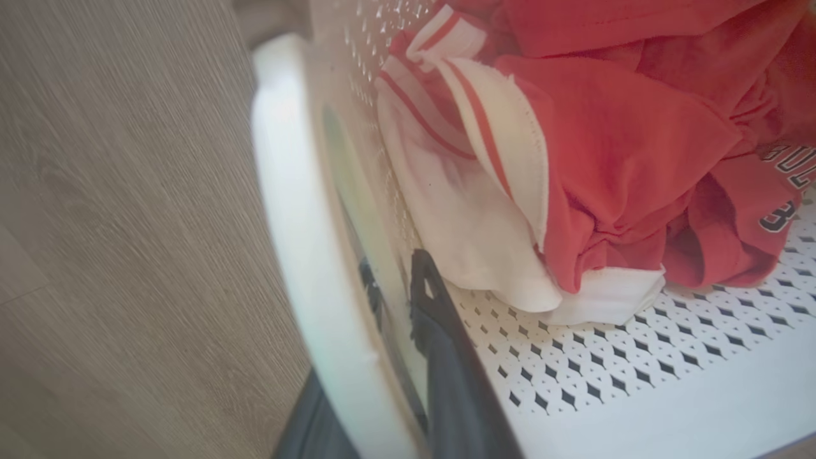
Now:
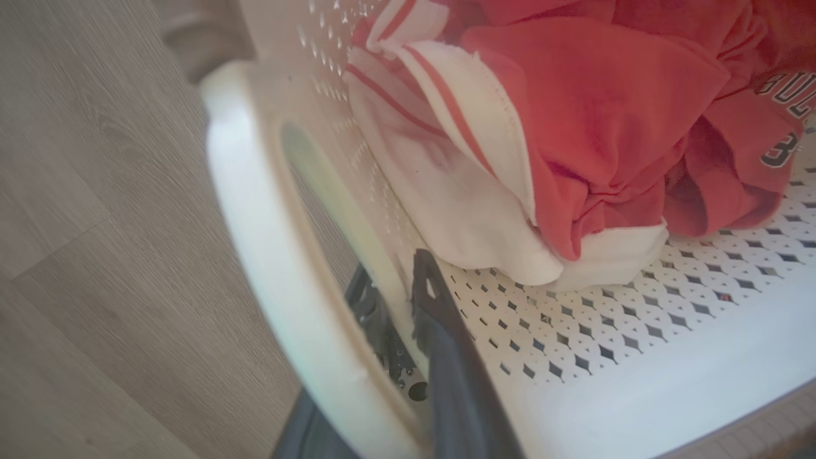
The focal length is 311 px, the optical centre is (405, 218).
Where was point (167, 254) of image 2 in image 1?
[122, 334]
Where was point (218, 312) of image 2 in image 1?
[184, 403]
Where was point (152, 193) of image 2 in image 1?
[106, 263]
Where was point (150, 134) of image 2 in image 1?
[108, 190]
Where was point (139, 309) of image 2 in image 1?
[83, 390]
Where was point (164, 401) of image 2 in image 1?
out of view
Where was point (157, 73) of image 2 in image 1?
[125, 112]
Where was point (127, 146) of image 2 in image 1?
[75, 201]
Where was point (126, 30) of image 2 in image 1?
[84, 46]
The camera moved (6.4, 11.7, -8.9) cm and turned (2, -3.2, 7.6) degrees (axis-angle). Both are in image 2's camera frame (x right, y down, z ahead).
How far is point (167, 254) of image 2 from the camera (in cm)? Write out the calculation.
Same point in image 1: (122, 334)
Lens distortion: too large to triangulate
Depth by eye ≈ 40.2 cm
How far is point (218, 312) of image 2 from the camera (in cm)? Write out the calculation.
Same point in image 1: (184, 403)
Lens distortion: small
With the camera's turn undone = (184, 403) rotated by (-2, 3.2, -7.6) degrees = (231, 438)
Disparity in y = 438 − 312 = 126 px
Pixels from centre = 438 − 218 = 220 px
Depth = (focal length × move down − pixels from centre × move ahead) / disparity = (311 × 11.7 − 220 × (-8.9)) / 126 = (3638.7 − (-1958)) / 126 = 5596.7 / 126 = 44.4 cm
